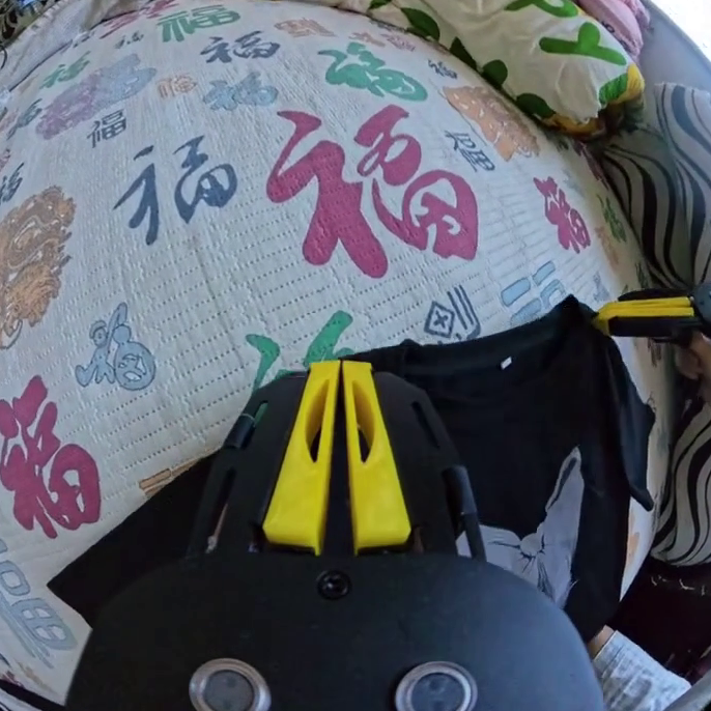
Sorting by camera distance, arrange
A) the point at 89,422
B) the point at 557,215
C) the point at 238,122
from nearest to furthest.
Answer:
the point at 89,422 → the point at 238,122 → the point at 557,215

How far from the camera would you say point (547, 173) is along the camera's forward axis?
13.62 inches

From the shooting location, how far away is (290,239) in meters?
0.203

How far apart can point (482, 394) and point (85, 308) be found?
318 mm

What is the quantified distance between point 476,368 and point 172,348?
0.747ft

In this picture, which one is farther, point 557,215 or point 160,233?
point 557,215

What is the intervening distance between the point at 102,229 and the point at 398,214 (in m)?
0.247

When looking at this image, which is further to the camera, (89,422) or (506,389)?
(506,389)

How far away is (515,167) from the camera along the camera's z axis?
1.032 feet

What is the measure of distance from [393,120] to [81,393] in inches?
15.07

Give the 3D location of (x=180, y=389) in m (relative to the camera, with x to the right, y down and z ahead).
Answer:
(-0.113, 0.022, 0.167)

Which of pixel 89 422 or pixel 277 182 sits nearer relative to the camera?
pixel 89 422

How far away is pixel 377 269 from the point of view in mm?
220

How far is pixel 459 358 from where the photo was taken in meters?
0.222

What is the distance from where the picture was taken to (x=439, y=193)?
0.837ft

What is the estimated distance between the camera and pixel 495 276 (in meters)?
0.261

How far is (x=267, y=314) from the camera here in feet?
0.624

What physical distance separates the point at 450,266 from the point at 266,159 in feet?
0.605

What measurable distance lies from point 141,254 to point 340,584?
0.750 ft

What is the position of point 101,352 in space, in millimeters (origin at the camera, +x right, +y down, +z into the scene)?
(-174, -2, 153)

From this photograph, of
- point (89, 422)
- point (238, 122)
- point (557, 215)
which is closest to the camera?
point (89, 422)

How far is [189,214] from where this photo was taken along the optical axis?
0.184 m

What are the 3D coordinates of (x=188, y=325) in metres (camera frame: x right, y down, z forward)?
(-0.111, -0.020, 0.174)
